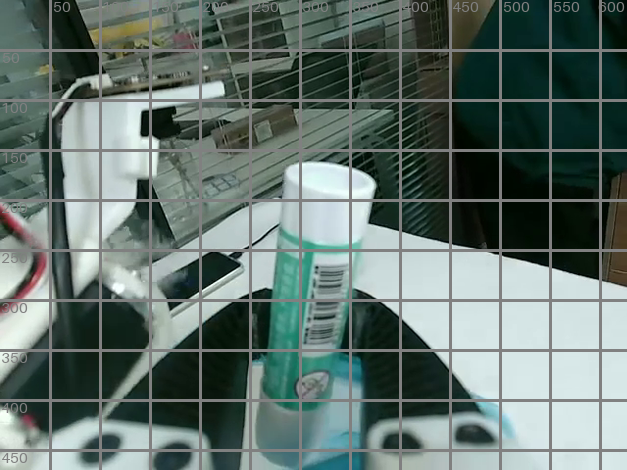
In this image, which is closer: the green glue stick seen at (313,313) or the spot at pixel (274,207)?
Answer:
The green glue stick seen at (313,313).
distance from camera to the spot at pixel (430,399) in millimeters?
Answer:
About 87 mm.
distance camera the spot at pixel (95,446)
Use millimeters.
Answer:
About 72 mm.
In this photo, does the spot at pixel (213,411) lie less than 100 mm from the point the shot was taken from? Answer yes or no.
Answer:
Yes.
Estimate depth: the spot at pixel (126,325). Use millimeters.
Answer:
About 114 mm.
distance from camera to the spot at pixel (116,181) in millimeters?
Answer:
About 124 mm.
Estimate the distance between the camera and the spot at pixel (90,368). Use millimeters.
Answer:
About 106 mm.
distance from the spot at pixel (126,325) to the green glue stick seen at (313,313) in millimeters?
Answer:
About 48 mm.
